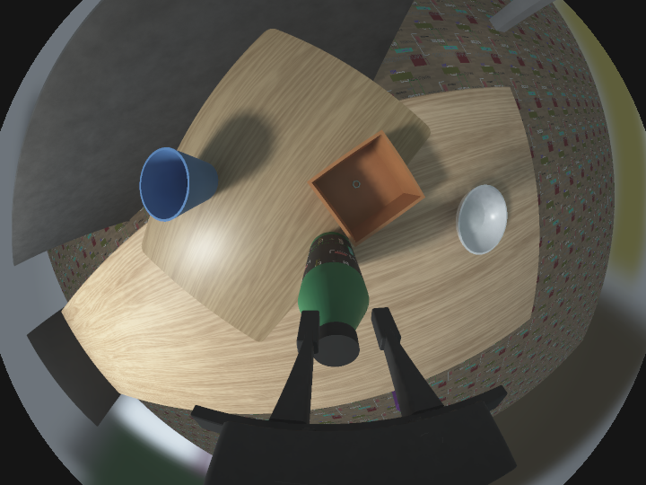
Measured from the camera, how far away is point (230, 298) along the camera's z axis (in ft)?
1.087

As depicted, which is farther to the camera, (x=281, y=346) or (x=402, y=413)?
(x=281, y=346)

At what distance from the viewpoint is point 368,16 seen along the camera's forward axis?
0.330m

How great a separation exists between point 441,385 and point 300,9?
2.667 meters

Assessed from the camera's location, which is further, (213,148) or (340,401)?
(340,401)

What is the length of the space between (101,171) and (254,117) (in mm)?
734

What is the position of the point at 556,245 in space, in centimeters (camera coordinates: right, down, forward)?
(222.4, 3.0, 113.2)

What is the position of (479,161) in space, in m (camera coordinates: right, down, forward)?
(0.250, -0.130, 0.258)

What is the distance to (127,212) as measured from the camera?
38.93 inches

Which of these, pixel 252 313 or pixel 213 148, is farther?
pixel 252 313

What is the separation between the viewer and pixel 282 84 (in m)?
0.237

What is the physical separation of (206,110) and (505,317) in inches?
28.19

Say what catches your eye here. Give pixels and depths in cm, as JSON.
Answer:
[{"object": "cup", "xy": [172, 183], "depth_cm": 24.5}, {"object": "bottle", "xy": [334, 297], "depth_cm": 14.8}, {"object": "bowl", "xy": [481, 219], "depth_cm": 28.1}, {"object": "bin", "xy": [374, 191], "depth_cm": 27.6}]

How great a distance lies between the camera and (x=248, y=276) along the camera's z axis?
12.52 inches

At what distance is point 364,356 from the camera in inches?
14.30

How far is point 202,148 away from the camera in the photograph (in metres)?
0.262

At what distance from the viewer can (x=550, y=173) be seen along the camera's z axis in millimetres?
962

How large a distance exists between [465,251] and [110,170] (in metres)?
1.085
